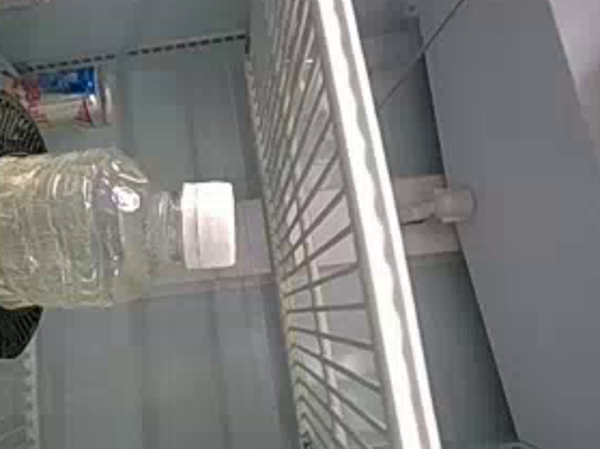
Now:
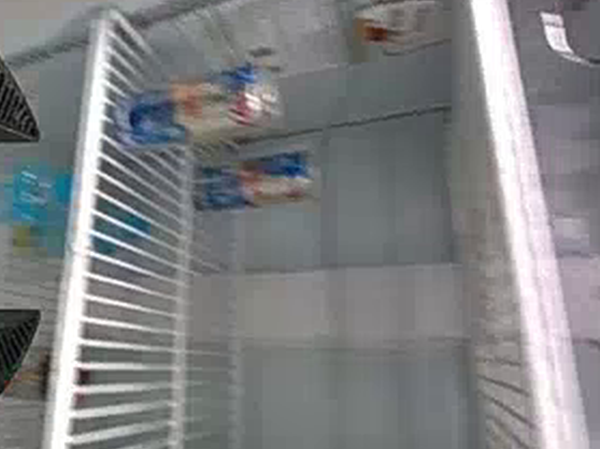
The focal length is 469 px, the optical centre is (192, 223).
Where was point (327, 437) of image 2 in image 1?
[142, 400]
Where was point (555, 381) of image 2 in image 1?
[404, 280]
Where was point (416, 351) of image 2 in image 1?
[226, 293]
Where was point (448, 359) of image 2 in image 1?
[257, 297]
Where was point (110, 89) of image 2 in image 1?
out of view
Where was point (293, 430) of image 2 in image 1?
[104, 401]
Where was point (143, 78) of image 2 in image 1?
out of view
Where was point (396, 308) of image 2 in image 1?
hidden
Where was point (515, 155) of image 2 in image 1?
[344, 10]
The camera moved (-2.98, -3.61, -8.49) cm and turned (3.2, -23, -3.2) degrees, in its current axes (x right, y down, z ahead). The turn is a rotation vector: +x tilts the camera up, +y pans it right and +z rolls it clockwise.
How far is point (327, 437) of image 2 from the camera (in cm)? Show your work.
In image 1: (142, 400)
Lens distortion: small
With the camera's turn undone = (142, 400) rotated by (-3.2, 23, 3.2) degrees = (324, 440)
Shift in x = 324 - 327 = -3 px, too small to triangulate
Estimated depth ≈ 56.5 cm
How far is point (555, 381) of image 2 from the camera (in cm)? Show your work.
In image 1: (404, 280)
Lens distortion: small
With the camera's turn undone = (404, 280) rotated by (-3.2, 23, 3.2) degrees = (699, 354)
Shift in x = 699 - 555 = 144 px
Pixels from centre = 699 - 192 = 507 px
Depth = (focal length × move right - pixels from centre × move ahead) / shift = (469 × (-2.98) - 507 × (-8.49)) / 144 = (-1397.62 - (-4304.43)) / 144 = 2906.81 / 144 = 20.2 cm
